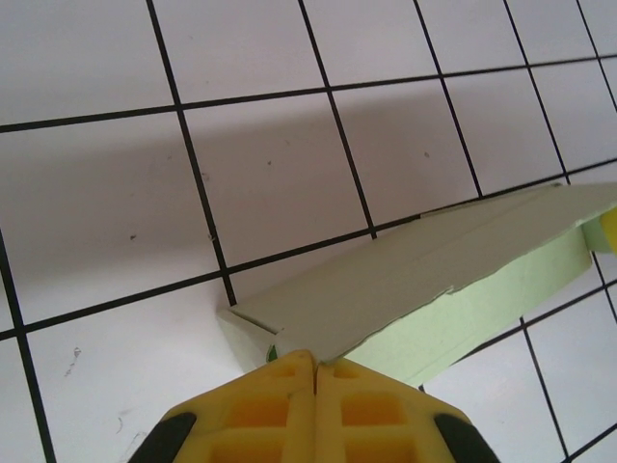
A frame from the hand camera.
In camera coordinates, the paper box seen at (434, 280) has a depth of 127 millimeters.
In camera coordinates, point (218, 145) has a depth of 227 millimeters.
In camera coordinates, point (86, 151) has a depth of 202 millimeters.
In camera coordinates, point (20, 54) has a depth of 199 millimeters.
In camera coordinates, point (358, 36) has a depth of 275 millimeters.
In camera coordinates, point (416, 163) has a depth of 274 millimeters.
